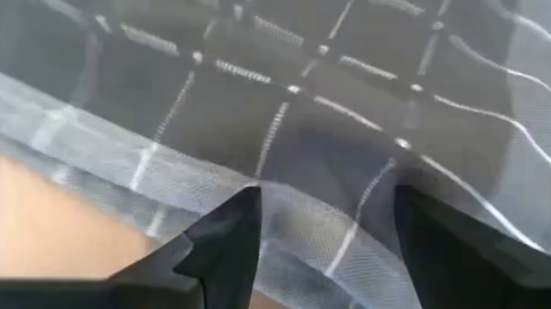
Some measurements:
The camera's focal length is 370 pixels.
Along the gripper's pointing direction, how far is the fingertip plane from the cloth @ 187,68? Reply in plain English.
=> 3.0 centimetres in the pointing direction.
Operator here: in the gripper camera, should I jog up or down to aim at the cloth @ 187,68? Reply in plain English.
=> It's up.
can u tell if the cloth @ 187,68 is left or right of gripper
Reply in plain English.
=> I'd say left.
